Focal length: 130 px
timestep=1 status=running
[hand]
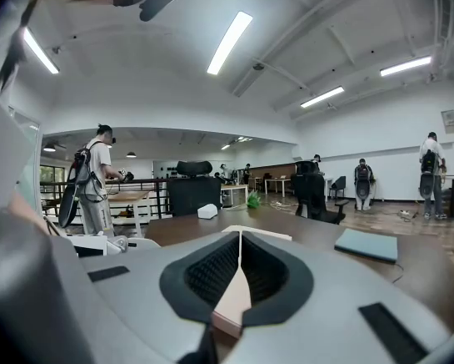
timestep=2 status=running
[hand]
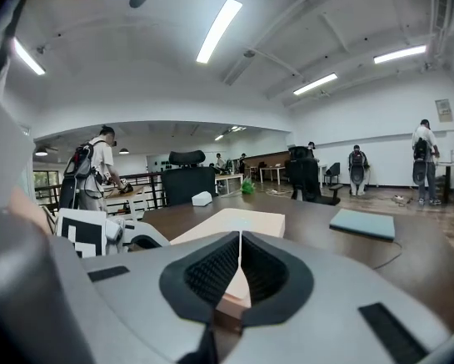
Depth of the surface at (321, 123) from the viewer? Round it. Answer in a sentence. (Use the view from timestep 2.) From the lens, the surface at (321, 123) is about 3.3 m away.
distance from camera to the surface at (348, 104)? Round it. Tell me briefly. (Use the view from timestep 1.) The surface at (348, 104) sits 2.4 m from the camera.
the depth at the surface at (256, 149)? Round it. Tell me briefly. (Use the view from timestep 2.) The depth of the surface at (256, 149) is 5.5 m.
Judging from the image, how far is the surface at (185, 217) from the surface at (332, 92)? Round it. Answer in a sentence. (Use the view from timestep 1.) The actual distance between the surface at (185, 217) and the surface at (332, 92) is close to 3.7 m.
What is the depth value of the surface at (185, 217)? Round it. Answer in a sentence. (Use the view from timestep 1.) The surface at (185, 217) has a depth from the camera of 0.8 m.
